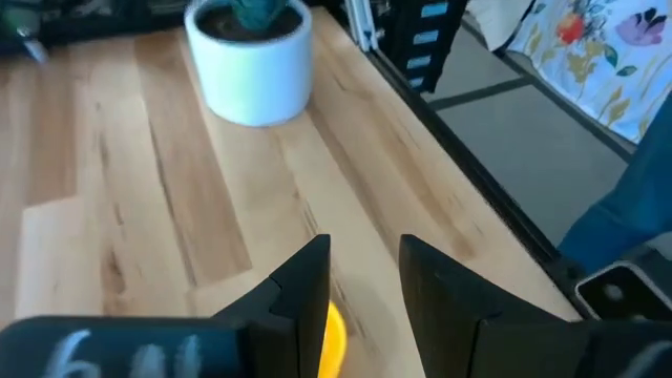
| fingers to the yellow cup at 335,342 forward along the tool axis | 2.3 in |
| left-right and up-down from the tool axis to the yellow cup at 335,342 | 0.5 in to the left; 3.7 in down |
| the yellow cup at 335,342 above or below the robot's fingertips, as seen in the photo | below |
